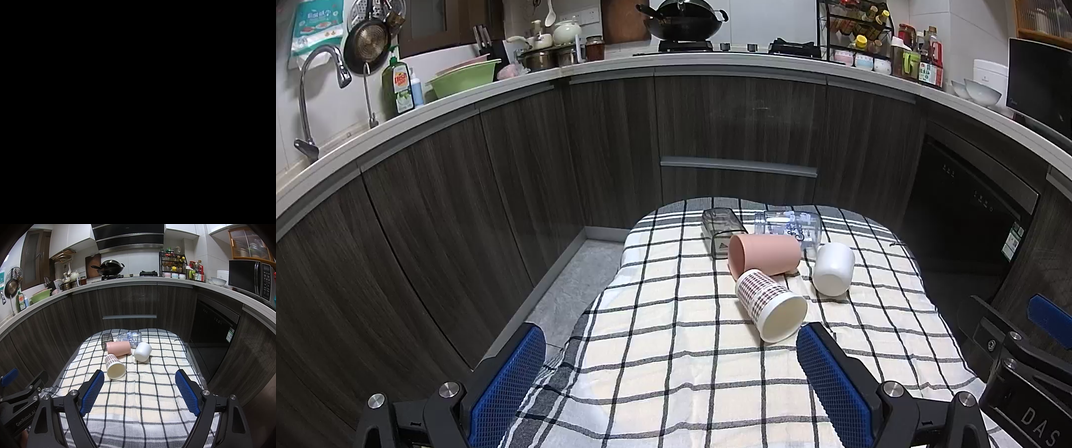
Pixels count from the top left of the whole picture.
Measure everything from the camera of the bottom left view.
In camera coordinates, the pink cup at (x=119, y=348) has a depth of 46.0 cm.
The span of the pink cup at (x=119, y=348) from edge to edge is 6.7 cm.
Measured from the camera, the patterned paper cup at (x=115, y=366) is 35.9 cm away.
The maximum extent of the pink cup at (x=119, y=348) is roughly 10.6 cm.
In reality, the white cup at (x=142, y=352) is 6.4 cm wide.
